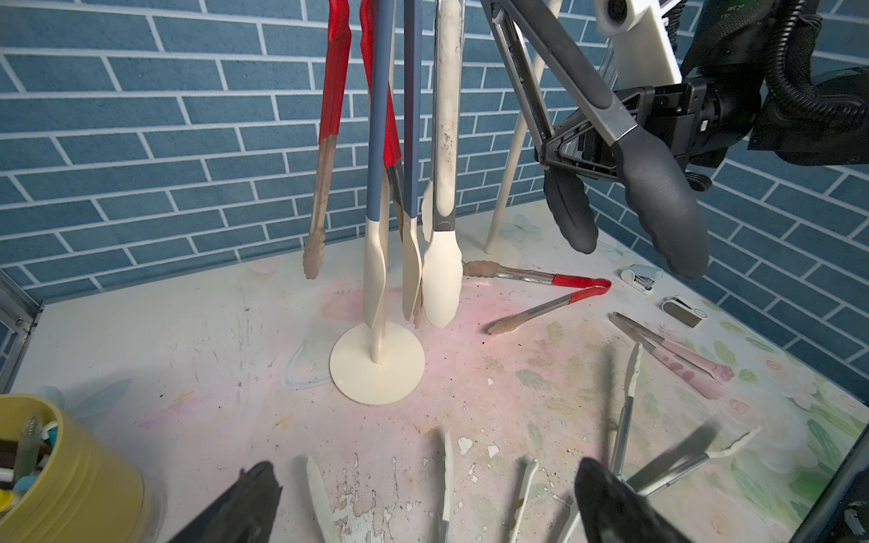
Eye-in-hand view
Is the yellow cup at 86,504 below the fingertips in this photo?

Yes.

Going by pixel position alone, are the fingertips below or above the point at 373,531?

The fingertips appear above the point at 373,531 in the shot.

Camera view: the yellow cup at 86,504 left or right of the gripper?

From what I can see, left.

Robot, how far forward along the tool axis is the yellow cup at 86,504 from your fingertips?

6.9 cm forward.

